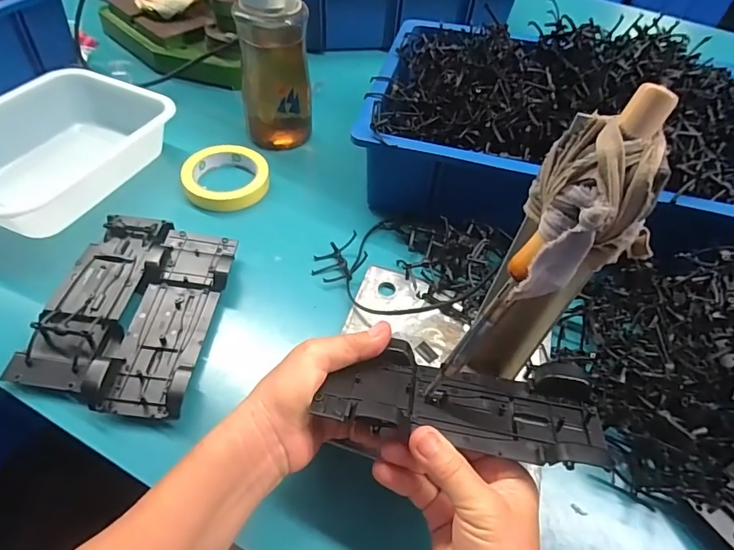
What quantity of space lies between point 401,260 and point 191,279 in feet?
0.717

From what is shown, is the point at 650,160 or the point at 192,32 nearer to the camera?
the point at 650,160

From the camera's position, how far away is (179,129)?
74.8 centimetres

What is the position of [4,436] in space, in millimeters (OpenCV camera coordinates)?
(-648, 289, 818)

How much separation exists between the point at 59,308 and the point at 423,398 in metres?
0.332

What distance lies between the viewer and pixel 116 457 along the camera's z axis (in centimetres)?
34.8

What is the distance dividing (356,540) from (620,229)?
0.278m

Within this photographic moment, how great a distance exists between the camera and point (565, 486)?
37.1 centimetres

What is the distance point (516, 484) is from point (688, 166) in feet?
1.126

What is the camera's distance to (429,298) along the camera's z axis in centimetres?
46.9

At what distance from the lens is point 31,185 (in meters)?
0.571

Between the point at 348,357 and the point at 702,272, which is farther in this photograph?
the point at 702,272

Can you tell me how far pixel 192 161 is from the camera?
563 millimetres

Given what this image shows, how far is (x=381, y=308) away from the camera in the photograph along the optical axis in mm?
461

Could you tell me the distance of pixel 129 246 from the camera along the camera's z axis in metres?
0.463

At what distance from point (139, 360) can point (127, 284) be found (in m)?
0.084

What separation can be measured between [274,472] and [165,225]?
0.303 metres

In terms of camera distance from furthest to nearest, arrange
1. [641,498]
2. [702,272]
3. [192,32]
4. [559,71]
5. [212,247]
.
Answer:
[192,32], [559,71], [212,247], [702,272], [641,498]

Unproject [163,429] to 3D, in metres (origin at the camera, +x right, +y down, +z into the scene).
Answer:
(-0.165, 0.125, 0.371)

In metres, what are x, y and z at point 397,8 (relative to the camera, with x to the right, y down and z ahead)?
(0.050, -0.435, 0.747)

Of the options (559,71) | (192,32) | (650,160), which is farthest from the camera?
(192,32)

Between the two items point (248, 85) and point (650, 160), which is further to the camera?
point (248, 85)

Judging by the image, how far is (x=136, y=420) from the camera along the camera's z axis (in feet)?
1.210
